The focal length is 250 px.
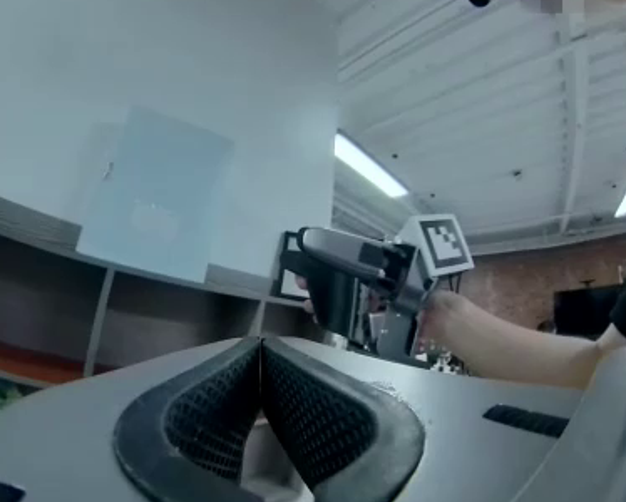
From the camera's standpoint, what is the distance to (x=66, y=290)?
343 mm

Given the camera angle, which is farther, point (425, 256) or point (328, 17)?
point (328, 17)

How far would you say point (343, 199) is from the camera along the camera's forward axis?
3.717m

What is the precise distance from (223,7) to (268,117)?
1.614ft

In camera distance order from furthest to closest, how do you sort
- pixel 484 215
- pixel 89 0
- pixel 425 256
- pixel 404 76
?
pixel 484 215 → pixel 404 76 → pixel 89 0 → pixel 425 256

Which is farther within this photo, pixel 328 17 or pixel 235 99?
pixel 328 17

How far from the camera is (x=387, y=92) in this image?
1.831m

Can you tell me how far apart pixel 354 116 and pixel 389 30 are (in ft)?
2.856

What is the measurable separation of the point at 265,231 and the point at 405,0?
5.273 feet

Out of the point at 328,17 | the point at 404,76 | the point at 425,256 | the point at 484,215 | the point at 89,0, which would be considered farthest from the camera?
the point at 484,215

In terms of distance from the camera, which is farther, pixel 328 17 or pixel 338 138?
pixel 338 138

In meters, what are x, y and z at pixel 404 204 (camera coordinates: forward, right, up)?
(3.790, 1.382, 0.662)

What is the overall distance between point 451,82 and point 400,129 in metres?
0.664

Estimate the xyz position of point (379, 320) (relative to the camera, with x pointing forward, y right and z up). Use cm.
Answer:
(25.4, 6.6, -6.8)

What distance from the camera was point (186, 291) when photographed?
53.7 cm

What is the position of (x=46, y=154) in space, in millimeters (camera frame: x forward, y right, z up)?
(305, -527, 182)

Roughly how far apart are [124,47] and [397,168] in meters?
2.990

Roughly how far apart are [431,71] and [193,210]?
2020 mm

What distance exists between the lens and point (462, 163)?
8.929 ft

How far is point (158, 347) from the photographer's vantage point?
48.4cm

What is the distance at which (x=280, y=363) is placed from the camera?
0.100m

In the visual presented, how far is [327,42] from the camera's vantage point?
1.102 meters

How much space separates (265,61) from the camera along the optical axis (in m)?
0.766
